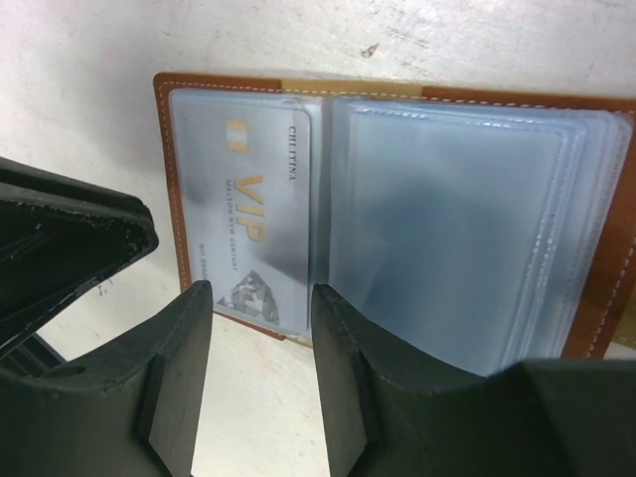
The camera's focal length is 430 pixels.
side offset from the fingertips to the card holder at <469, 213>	Right by 5.6 cm.
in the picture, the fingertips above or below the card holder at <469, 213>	Below.
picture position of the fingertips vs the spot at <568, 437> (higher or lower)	Higher.
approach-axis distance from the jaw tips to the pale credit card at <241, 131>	4.1 cm.
